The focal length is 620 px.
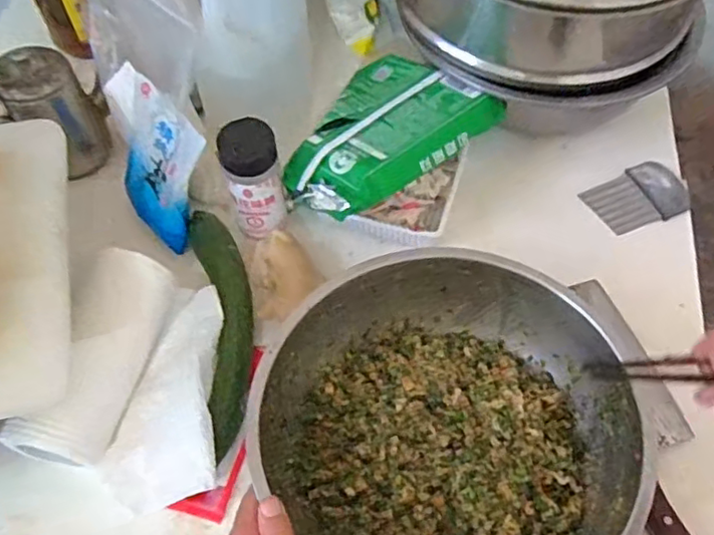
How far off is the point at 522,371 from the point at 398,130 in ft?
0.899

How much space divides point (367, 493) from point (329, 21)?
24.04 inches

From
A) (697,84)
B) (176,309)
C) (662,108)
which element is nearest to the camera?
(176,309)

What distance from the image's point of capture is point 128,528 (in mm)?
514

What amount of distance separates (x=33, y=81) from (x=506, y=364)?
53.9 centimetres

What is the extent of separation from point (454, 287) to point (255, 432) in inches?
9.36

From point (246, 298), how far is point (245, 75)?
0.769ft

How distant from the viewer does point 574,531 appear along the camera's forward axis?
1.565 feet

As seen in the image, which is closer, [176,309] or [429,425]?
[429,425]

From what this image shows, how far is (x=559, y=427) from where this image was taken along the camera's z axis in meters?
0.531

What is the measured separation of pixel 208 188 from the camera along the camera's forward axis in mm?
713

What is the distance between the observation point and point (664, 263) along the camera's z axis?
66.8cm

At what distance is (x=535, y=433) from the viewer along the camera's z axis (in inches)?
20.11

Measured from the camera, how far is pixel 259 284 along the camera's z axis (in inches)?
25.07

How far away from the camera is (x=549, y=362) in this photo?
22.32 inches

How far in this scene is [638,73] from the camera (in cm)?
74.7

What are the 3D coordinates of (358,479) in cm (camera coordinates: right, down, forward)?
(0.1, 17.9, 49.7)

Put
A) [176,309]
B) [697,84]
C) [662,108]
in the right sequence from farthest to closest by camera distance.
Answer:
[697,84]
[662,108]
[176,309]

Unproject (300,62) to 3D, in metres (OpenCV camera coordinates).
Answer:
(-0.060, -0.217, 0.715)

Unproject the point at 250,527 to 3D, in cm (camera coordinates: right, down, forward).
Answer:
(-7.5, 18.4, 41.5)

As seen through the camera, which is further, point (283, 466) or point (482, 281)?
point (482, 281)

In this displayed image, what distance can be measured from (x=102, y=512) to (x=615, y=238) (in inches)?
23.24

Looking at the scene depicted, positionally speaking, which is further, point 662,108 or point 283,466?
point 662,108
